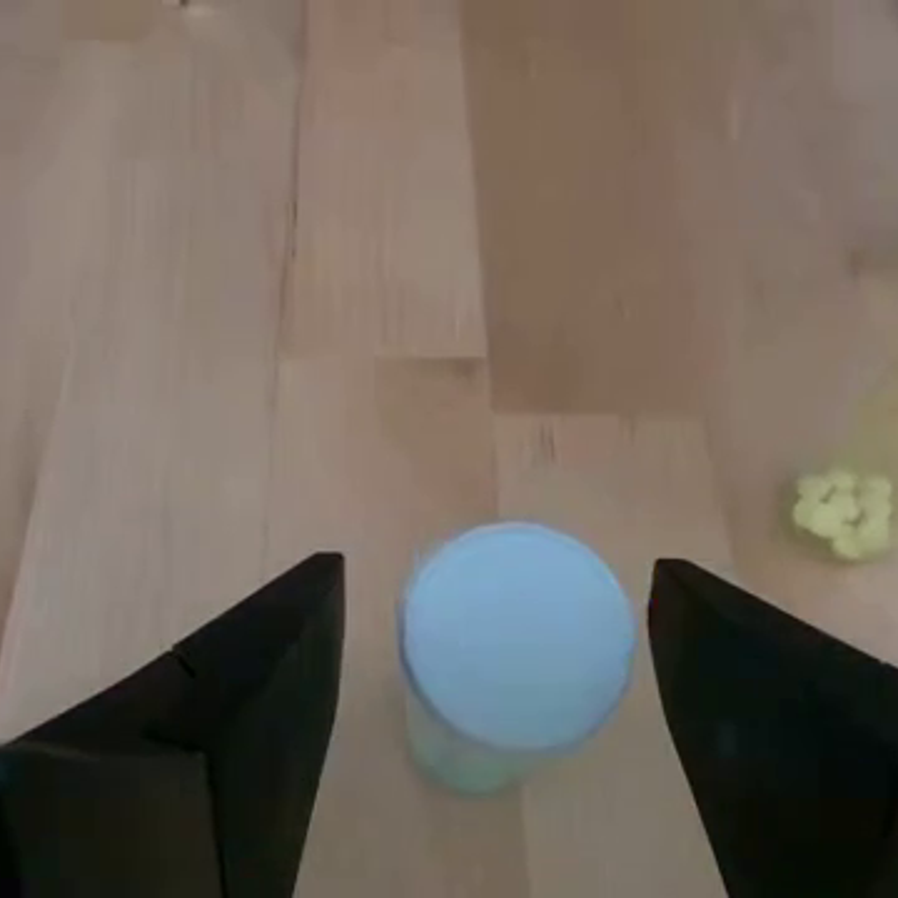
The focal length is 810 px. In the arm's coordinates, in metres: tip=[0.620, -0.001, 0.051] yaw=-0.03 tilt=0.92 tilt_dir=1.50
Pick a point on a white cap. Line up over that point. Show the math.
White cap: at (515, 644)
Where the gripper would land: (501, 597)
Error right in the picture ≈ -0.002 m
Error up in the picture ≈ -0.013 m
Picture right, in the arm's axes = (cos(yaw), sin(yaw)) = (cos(-0.03), sin(-0.03)) = (1.000, -0.030)
Picture up, in the arm's axes = (-sin(yaw), cos(yaw)) = (0.030, 1.000)
Move = error right × picture right + error up × picture up = -0.002 × (1.000, -0.030) + (-0.013) × (0.030, 1.000) = (-0.002, -0.013) m
Goal = tip + move = (0.620, -0.001) + (-0.002, -0.013) = (0.618, -0.014) m
Length of the move = √((-0.002)² + (-0.013)²) = 0.013 m
Already lined up (within 0.02 m)? 0.013 < 0.02, so yes
